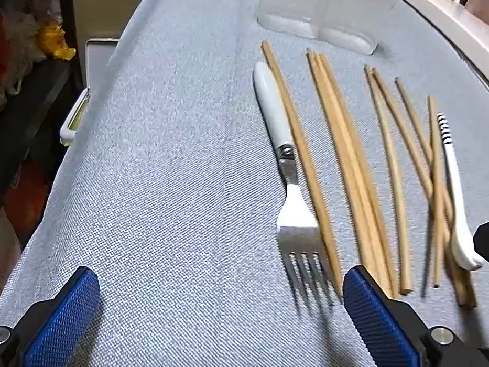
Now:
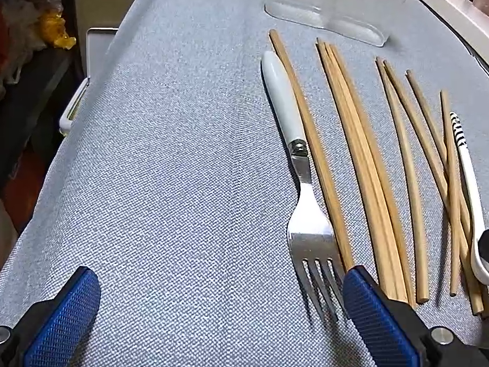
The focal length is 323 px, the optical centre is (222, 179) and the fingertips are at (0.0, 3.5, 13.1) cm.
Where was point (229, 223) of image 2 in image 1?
[222, 220]
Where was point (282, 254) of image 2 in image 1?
[271, 248]
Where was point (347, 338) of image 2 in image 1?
[335, 327]
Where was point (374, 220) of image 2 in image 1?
[358, 218]
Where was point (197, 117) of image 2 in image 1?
[193, 125]
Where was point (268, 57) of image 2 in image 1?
[259, 68]
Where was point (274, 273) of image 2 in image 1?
[264, 266]
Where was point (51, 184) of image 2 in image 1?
[59, 189]
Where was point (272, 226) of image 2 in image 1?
[262, 223]
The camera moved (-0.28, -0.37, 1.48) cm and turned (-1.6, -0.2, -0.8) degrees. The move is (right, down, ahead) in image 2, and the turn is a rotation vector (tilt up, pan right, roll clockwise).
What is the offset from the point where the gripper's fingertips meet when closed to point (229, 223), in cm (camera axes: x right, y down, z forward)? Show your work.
Same point in image 1: (222, 220)
Lens distortion: small
Without the rotation = (222, 220) rotated by (1.6, 0.2, 0.8) degrees = (223, 211)
Parallax in y = 211 - 223 = -12 px
Pixels from centre = 211 - 179 = 32 px
Depth = (focal length * move down - pixels from centre * move ahead) / parallax = (323 * (-0.37) - 32 * 1.48) / (-12) = (-119.51 - 47.36) / (-12) = -166.87 / (-12) = 13.9 cm
Right of the camera = (x - centre x) * depth / focal length = (229 - 222) * 13.9 / 323 = 0.3 cm
Down from the camera = (y - centre y) * depth / focal length = (223 - 179) * 13.9 / 323 = 1.9 cm
Offset = (right, down, depth) - fingertips = (0.3, 1.9, 13.9) - (0.0, 3.5, 13.1) = (0.3, -1.6, 0.8) cm
Would the fingertips close on that exact spot? maybe
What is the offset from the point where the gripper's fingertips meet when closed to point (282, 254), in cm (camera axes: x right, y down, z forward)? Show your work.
Same point in image 1: (271, 248)
Lens distortion: small
Without the rotation = (271, 248) rotated by (1.6, 0.2, 0.8) degrees = (271, 239)
Parallax in y = 239 - 254 = -15 px
Pixels from centre = 239 - 179 = 60 px
Depth = (focal length * move down - pixels from centre * move ahead) / parallax = (323 * (-0.37) - 60 * 1.48) / (-15) = (-119.51 - 88.8) / (-15) = -208.31 / (-15) = 13.9 cm
Right of the camera = (x - centre x) * depth / focal length = (282 - 222) * 13.9 / 323 = 2.6 cm
Down from the camera = (y - centre y) * depth / focal length = (254 - 179) * 13.9 / 323 = 3.2 cm
Offset = (right, down, depth) - fingertips = (2.6, 3.2, 13.9) - (0.0, 3.5, 13.1) = (2.6, -0.3, 0.8) cm
Would the fingertips close on that exact spot? maybe
